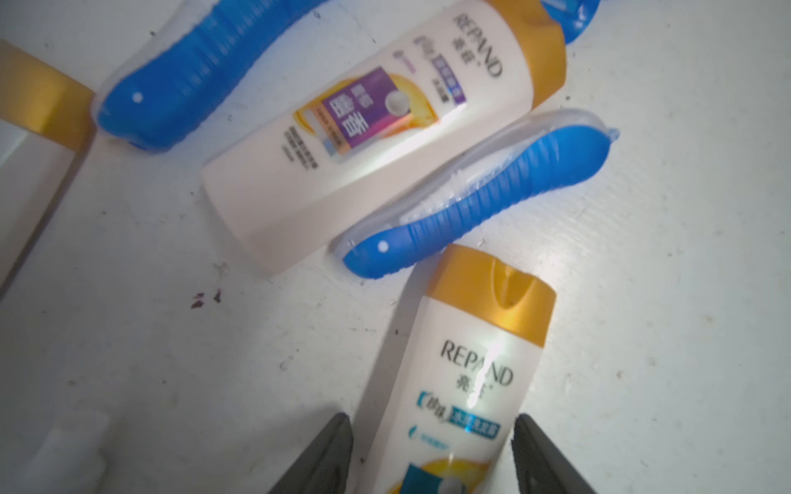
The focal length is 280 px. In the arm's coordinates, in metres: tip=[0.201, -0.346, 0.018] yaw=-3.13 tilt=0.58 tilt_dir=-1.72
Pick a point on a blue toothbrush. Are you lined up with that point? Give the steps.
Blue toothbrush: at (470, 200)
Where the gripper would land: (418, 419)
Error right in the picture: about 0.017 m
Error up in the picture: about 0.069 m
Picture right, in the arm's axes = (cos(yaw), sin(yaw)) = (cos(-3.13), sin(-3.13)) = (-1.000, -0.012)
Picture up, in the arm's axes = (-sin(yaw), cos(yaw)) = (0.012, -1.000)
Move = error right * picture right + error up * picture up = 0.017 * (-1.000, -0.012) + 0.069 * (0.012, -1.000) = (-0.016, -0.069) m
New position = tip + move = (0.201, -0.346) + (-0.016, -0.069) = (0.185, -0.415) m
Length of the move = sqrt((-0.016)^2 + (-0.069)^2) = 0.071 m
Lined up (within 0.02 m)? 0.071 >= 0.02, so no
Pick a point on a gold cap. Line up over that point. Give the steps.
Gold cap: at (488, 294)
Where the gripper would land: (418, 419)
Error right in the picture: about 0.018 m
Error up in the picture: about 0.041 m
Picture right, in the arm's axes = (cos(yaw), sin(yaw)) = (cos(-3.13), sin(-3.13)) = (-1.000, -0.012)
Picture up, in the arm's axes = (-sin(yaw), cos(yaw)) = (0.012, -1.000)
Move = error right * picture right + error up * picture up = 0.018 * (-1.000, -0.012) + 0.041 * (0.012, -1.000) = (-0.018, -0.041) m
New position = tip + move = (0.201, -0.346) + (-0.018, -0.041) = (0.183, -0.387) m
Length of the move = sqrt((-0.018)^2 + (-0.041)^2) = 0.045 m
Lined up before moving (within 0.02 m)? 0.045 >= 0.02, so no
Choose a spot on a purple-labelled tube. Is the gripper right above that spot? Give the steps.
Purple-labelled tube: at (371, 140)
Where the gripper would land: (418, 419)
Error right in the picture: about -0.015 m
Error up in the picture: about 0.081 m
Picture right, in the arm's axes = (cos(yaw), sin(yaw)) = (cos(-3.13), sin(-3.13)) = (-1.000, -0.012)
Picture up, in the arm's axes = (-sin(yaw), cos(yaw)) = (0.012, -1.000)
Move = error right * picture right + error up * picture up = -0.015 * (-1.000, -0.012) + 0.081 * (0.012, -1.000) = (0.016, -0.081) m
New position = tip + move = (0.201, -0.346) + (0.016, -0.081) = (0.217, -0.427) m
Length of the move = sqrt(0.016^2 + (-0.081)^2) = 0.083 m
Lined up (within 0.02 m)? 0.083 >= 0.02, so no
